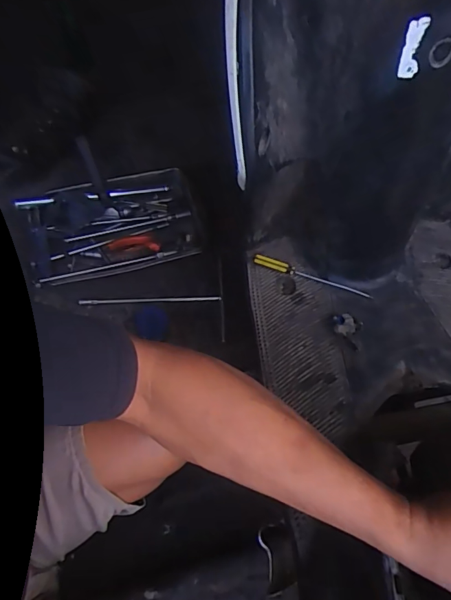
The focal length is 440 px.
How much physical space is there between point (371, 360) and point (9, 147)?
37.64 inches

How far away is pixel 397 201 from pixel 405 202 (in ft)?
0.04

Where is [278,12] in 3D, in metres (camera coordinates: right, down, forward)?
(0.051, -0.277, 0.419)

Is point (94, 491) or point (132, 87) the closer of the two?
point (94, 491)

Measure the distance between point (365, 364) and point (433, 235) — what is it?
26.3cm

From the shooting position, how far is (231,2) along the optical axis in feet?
1.36

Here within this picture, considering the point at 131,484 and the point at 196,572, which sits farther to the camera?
the point at 196,572

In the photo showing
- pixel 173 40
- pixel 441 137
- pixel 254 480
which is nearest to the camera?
pixel 254 480

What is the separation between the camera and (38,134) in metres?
1.07

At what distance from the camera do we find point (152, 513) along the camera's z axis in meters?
0.77

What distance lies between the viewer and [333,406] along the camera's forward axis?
565 mm

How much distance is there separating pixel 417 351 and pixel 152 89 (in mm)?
1096

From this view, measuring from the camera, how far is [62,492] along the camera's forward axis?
44.0 centimetres

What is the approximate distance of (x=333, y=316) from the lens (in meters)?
0.64

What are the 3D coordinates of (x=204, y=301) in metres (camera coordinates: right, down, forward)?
(-0.043, 0.002, 0.897)

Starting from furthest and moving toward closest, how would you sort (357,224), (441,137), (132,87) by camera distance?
1. (132,87)
2. (357,224)
3. (441,137)

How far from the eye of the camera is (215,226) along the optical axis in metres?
0.97

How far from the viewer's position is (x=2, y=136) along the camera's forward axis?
103.7 centimetres

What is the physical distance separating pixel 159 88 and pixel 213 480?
109.5 centimetres

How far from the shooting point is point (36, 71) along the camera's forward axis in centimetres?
107.7

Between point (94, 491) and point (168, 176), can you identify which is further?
point (168, 176)

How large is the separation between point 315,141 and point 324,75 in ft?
0.26

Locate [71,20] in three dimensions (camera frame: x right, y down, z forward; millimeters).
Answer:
(-401, -728, 1131)
